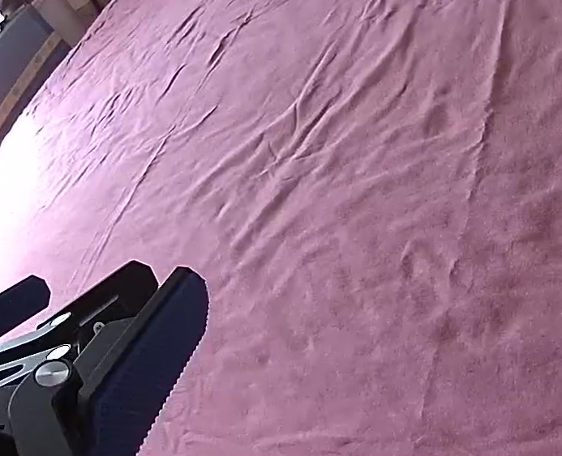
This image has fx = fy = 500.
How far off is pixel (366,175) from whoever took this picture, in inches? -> 24.9
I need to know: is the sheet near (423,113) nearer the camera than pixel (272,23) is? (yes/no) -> yes
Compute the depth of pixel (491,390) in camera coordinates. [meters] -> 0.413
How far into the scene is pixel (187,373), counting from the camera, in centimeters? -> 61.7
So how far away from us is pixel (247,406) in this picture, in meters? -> 0.547
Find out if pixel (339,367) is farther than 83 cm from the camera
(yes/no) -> no
